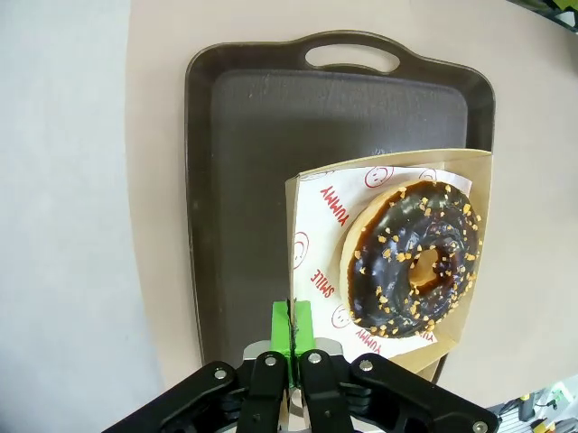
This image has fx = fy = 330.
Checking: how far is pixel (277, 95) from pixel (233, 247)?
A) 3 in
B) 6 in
B) 6 in
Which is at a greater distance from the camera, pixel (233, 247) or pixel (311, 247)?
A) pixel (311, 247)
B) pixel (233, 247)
B) pixel (233, 247)
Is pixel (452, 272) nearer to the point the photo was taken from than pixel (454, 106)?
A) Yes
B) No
A) Yes
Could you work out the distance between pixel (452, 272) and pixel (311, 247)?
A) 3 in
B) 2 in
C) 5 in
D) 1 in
A) 3 in
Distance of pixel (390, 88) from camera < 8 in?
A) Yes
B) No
B) No
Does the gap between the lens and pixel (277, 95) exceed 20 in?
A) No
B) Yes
A) No
